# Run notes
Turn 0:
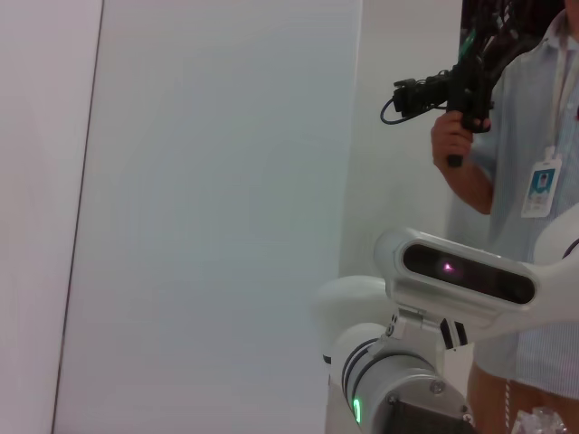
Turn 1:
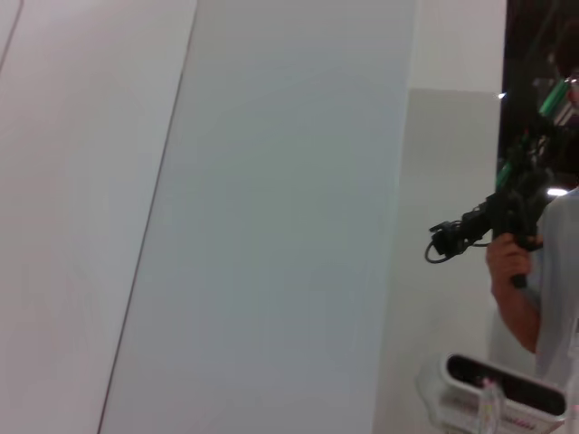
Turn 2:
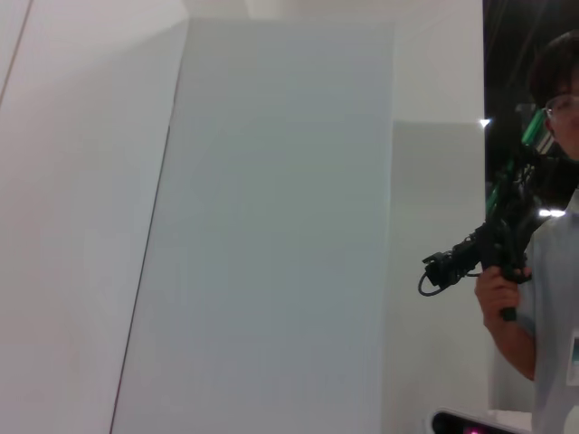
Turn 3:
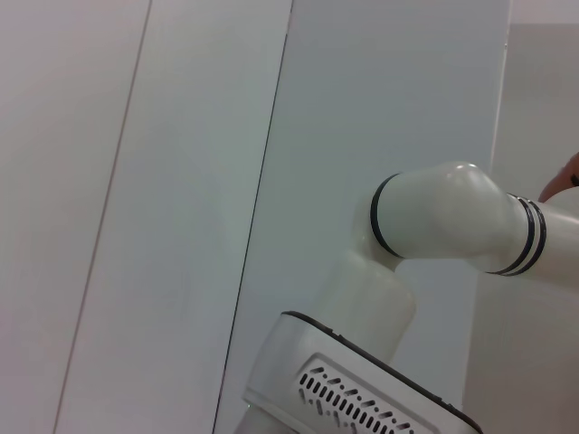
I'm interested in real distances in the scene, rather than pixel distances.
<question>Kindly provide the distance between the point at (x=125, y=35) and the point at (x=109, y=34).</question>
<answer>approximately 2.5 centimeters</answer>
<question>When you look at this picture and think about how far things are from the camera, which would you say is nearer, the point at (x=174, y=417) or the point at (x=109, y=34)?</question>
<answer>the point at (x=109, y=34)</answer>
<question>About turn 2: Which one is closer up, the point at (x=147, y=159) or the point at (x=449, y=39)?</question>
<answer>the point at (x=147, y=159)</answer>
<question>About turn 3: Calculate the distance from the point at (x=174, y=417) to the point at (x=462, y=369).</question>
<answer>approximately 43.0 centimeters</answer>
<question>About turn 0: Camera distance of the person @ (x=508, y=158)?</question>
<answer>approximately 115.7 centimeters</answer>
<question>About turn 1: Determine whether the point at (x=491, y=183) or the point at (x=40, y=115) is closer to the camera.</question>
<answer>the point at (x=40, y=115)</answer>
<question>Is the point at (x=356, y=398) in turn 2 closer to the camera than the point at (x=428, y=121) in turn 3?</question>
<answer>yes</answer>
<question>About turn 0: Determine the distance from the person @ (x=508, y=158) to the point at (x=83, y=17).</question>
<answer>approximately 85.3 centimeters</answer>
